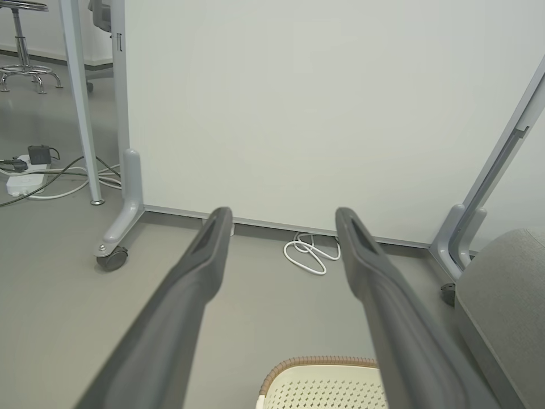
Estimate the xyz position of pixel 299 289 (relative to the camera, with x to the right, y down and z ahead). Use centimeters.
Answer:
(7.3, 22.6, 73.8)

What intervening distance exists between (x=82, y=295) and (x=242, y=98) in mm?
566

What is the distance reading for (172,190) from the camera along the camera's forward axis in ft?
2.59

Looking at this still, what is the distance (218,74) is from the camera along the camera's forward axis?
0.63 m

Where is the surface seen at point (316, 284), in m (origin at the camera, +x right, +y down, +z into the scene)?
(0.123, 0.220, 0.761)

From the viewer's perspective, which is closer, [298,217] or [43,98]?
[298,217]

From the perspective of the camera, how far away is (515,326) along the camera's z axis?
467mm

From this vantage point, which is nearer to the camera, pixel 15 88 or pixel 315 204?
pixel 315 204

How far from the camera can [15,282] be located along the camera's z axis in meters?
0.62

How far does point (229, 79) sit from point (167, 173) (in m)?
0.30

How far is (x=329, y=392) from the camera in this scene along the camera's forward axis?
45.1 centimetres

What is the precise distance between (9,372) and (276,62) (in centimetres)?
77.1

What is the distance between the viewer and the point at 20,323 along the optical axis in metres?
0.55

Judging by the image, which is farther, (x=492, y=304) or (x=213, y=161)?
(x=213, y=161)

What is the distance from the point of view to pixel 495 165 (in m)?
0.73

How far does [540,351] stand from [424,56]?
0.62 meters

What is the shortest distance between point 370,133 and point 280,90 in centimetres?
25.5

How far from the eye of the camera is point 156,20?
57.7cm

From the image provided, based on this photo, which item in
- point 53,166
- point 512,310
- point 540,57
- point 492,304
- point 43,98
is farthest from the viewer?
point 43,98

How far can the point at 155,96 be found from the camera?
2.164 ft

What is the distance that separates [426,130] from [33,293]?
0.99 metres

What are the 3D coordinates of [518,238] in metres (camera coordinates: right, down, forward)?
(0.506, 0.071, 0.524)

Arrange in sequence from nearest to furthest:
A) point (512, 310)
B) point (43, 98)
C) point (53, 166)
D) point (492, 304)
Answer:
point (512, 310) < point (492, 304) < point (53, 166) < point (43, 98)
